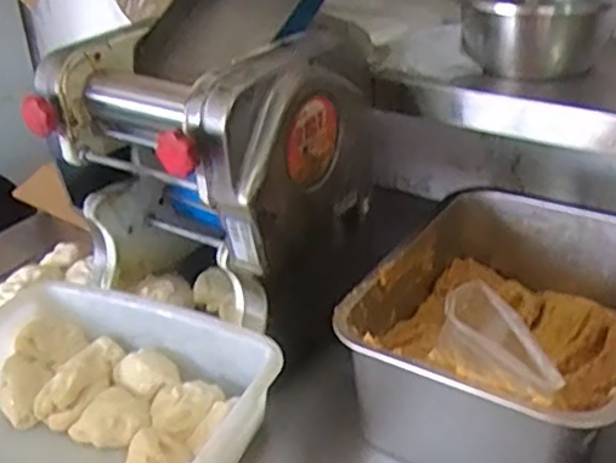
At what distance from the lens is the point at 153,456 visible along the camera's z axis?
2.317 feet

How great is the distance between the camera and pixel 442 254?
892 mm

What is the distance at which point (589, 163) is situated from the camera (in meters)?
1.05

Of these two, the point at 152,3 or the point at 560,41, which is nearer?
the point at 560,41

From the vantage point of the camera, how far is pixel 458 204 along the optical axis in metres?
0.88

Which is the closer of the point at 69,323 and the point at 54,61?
the point at 54,61

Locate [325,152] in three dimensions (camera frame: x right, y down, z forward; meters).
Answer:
(0.018, -0.085, 0.779)

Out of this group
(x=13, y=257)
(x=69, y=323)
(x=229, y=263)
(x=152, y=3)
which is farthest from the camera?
(x=13, y=257)

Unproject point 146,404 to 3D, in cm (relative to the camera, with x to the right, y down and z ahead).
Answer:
(-17.4, 18.6, 77.6)

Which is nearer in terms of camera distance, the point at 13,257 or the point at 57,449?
the point at 57,449

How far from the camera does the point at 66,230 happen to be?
1.23 meters

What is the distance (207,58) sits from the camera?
93.5 cm

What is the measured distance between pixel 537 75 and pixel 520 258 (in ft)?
0.72

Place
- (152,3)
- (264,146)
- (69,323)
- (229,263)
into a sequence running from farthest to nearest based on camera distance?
(152,3) > (69,323) > (229,263) > (264,146)

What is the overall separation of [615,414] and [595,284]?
313mm

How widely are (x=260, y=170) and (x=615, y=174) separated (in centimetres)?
58.0

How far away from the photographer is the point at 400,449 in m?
0.72

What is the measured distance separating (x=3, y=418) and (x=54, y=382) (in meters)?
0.07

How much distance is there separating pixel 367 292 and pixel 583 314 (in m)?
0.28

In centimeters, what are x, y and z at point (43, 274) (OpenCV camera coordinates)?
(-37.2, 6.0, 99.9)

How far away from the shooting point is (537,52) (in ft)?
2.70

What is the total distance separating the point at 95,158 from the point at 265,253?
250 mm

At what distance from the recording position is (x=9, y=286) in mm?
968
